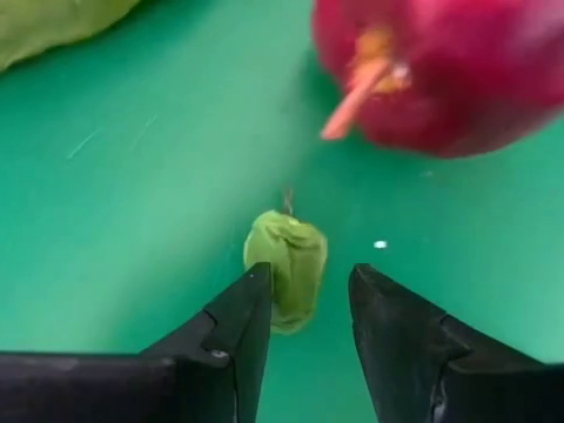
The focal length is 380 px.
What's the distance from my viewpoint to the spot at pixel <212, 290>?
approx. 14.2 centimetres
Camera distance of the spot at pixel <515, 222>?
approx. 15.2 centimetres
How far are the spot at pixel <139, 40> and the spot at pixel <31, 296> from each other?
approx. 10.5 centimetres
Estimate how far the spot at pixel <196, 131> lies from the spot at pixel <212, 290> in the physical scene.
approx. 6.1 centimetres
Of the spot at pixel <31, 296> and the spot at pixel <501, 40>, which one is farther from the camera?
the spot at pixel <31, 296>
